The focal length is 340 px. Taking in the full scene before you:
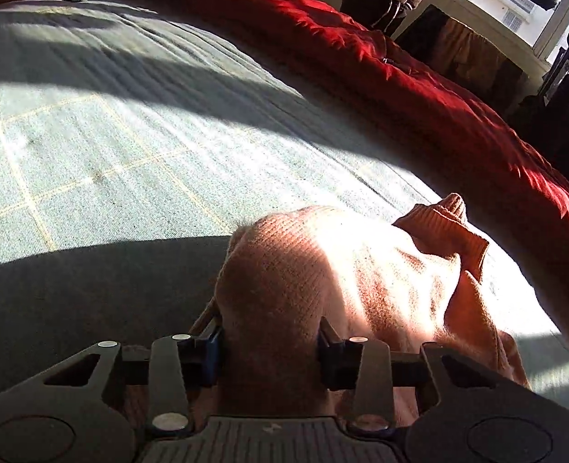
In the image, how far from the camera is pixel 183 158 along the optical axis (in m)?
0.372

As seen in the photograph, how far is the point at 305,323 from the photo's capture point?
12.7 centimetres

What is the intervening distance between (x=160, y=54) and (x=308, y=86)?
325 millimetres

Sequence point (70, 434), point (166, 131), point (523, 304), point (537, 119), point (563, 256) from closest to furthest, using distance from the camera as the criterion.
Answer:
point (70, 434) → point (166, 131) → point (523, 304) → point (563, 256) → point (537, 119)

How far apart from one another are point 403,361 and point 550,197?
748 mm

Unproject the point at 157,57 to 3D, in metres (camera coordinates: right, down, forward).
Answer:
(-0.234, -0.328, 0.549)

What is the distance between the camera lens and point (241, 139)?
447mm

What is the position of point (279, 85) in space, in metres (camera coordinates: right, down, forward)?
(-0.007, -0.295, 0.649)

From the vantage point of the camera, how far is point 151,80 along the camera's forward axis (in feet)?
1.574

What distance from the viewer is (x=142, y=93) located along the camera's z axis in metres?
0.440

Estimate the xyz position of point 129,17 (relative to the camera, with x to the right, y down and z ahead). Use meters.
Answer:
(-0.388, -0.552, 0.680)

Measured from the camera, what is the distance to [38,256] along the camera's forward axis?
0.730 feet

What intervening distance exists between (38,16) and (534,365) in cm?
122.1

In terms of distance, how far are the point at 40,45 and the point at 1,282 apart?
0.518m

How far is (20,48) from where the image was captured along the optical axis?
41.2cm

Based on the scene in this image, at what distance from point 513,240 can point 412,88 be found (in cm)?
39.6

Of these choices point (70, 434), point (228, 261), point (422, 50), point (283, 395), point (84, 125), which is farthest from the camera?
point (422, 50)

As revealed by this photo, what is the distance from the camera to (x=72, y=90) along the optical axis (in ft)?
1.256

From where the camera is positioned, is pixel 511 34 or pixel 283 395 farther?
pixel 511 34

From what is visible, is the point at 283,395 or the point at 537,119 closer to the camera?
the point at 283,395

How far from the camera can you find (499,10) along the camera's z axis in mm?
1552

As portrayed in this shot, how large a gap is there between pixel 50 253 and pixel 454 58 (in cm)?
176.5

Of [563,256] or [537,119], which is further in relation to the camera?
[537,119]
